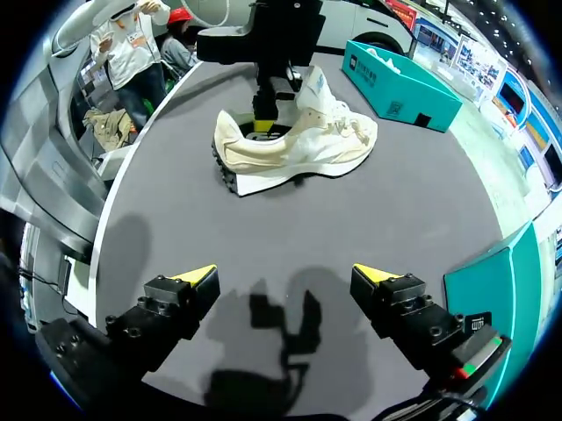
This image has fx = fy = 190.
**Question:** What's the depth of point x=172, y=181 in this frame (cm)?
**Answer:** 29.0cm.

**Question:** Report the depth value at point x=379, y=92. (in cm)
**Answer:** 37.9cm.

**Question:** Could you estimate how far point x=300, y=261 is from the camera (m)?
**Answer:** 0.230m.

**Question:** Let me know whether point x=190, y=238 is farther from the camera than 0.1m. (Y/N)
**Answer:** Y.

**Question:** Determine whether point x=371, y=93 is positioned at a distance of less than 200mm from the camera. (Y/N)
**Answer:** N.

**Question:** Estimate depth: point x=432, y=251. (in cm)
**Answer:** 23.2cm.

